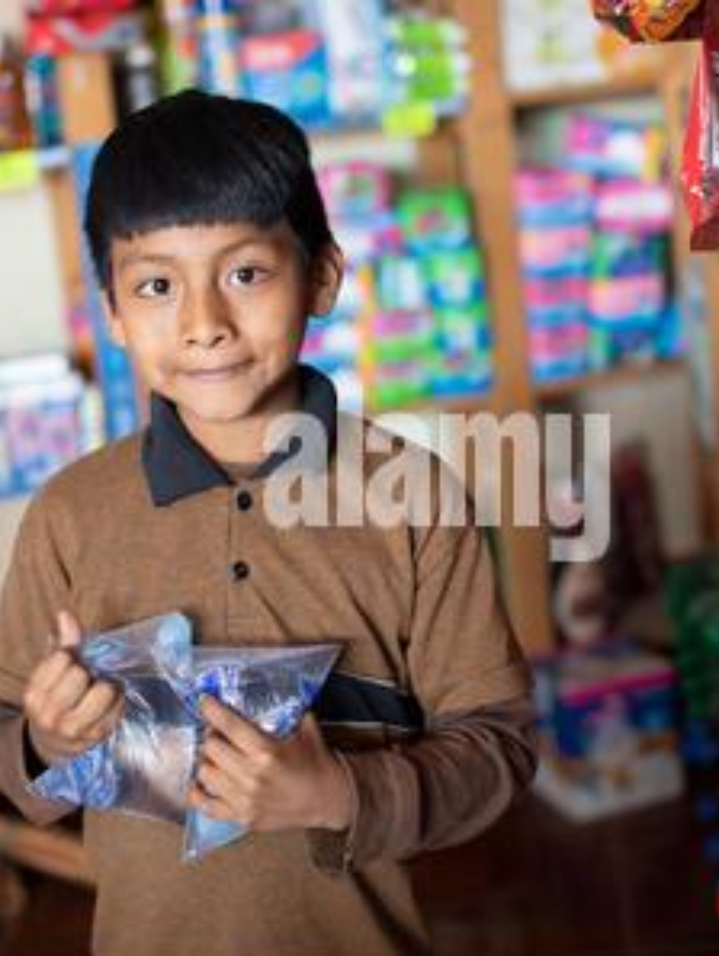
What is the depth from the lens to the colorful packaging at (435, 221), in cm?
310.4
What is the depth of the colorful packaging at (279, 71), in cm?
291.2
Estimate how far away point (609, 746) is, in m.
3.244
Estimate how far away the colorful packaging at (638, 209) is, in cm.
325.2
